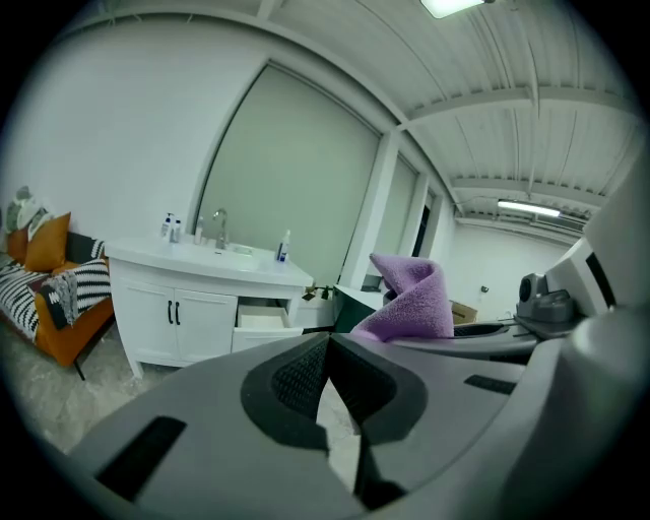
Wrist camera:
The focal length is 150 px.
1. From the towel near (411,300), how far is pixel (195,203), in inches? Digits only.
52.0
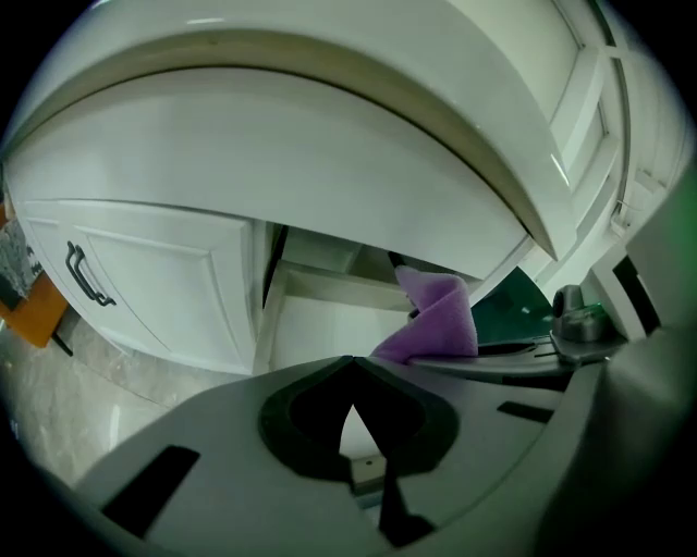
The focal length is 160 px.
2. From pixel (365,367), how far is pixel (204,256), in inches? Digits only.
6.0
